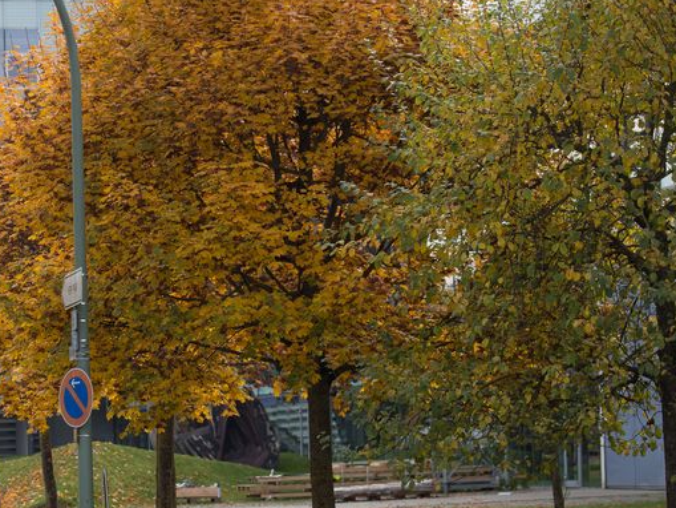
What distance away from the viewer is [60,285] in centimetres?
2044

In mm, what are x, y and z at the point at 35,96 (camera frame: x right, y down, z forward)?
(-4375, -2279, 22832)

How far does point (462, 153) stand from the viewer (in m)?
16.8

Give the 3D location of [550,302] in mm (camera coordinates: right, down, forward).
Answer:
(2124, 486, 16188)

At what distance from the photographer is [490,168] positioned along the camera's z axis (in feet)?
53.8

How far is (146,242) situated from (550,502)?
63.9ft

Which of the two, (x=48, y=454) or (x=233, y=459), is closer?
(x=48, y=454)

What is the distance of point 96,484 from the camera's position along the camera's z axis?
3869 centimetres

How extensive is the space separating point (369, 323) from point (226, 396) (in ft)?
18.3

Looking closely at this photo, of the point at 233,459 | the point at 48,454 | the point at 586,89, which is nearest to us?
the point at 586,89

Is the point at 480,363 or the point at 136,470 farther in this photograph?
the point at 136,470

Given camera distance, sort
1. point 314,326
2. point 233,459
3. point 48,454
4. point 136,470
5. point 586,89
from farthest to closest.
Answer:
point 233,459 > point 136,470 > point 48,454 > point 314,326 > point 586,89

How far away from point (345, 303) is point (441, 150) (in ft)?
8.70

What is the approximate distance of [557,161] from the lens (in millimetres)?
17589

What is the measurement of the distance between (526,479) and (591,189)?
3.57 meters

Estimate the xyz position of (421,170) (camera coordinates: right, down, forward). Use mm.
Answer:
(905, -901, 17420)

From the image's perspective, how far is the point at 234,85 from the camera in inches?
760

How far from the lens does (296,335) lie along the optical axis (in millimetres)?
19220

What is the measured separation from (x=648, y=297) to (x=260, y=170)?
5700mm

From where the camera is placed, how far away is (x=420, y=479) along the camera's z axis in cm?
1875

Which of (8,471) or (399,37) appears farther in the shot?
(8,471)

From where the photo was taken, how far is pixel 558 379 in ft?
54.3

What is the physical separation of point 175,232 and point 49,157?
254 centimetres
